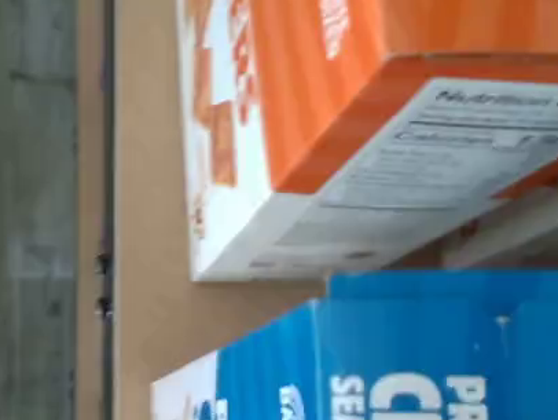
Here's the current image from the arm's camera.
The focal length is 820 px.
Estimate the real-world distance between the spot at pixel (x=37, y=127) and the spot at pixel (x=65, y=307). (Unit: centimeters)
roughly 24.1 cm
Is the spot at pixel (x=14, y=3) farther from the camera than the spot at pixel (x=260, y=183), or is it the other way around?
the spot at pixel (x=14, y=3)
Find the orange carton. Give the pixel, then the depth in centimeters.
(x=360, y=58), 15.2 cm
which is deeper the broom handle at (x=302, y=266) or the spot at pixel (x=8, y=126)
This image doesn't seem to have a broom handle in it.
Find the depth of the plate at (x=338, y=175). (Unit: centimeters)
I don't see the plate anywhere in the frame.
